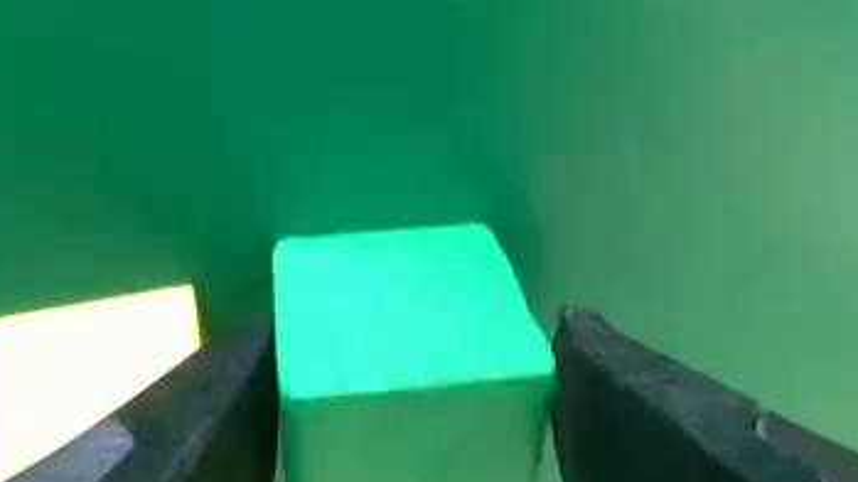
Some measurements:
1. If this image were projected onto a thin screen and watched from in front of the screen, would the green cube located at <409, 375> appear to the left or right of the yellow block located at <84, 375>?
right
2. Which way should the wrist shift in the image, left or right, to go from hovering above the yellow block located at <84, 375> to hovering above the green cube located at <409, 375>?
right
